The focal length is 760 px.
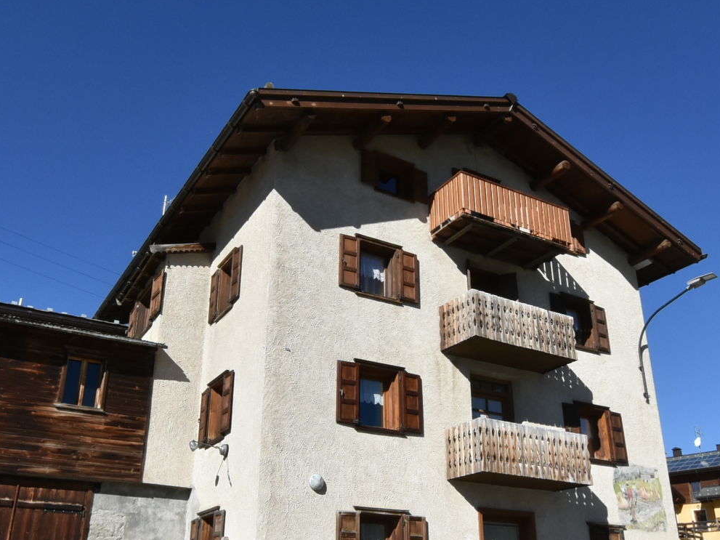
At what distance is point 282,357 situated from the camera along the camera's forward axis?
52.6 ft

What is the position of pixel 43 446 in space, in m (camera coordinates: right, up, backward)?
(-7.16, -4.02, -17.07)

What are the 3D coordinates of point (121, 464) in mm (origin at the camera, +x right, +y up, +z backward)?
(-5614, -4609, -17737)

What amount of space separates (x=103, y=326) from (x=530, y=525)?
12.1 metres

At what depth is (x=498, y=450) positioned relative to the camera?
16651 mm

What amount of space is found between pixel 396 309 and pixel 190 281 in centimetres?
576

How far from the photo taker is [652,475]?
807 inches

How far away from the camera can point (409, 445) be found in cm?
1688

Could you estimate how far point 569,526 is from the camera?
18.4 metres

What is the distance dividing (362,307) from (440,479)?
429 centimetres

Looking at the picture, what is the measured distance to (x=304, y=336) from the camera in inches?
652

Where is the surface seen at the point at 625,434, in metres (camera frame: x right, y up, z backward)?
(7.29, -4.52, -20.67)

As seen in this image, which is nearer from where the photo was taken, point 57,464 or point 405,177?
point 57,464

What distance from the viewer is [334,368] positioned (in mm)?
16648

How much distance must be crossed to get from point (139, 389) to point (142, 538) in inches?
139

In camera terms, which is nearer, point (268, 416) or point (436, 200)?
point (268, 416)

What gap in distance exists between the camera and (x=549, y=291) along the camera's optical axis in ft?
71.0

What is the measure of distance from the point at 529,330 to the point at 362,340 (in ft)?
13.9

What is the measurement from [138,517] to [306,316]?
20.5 feet

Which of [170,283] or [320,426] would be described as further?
[170,283]

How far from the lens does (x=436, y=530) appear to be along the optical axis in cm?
1641
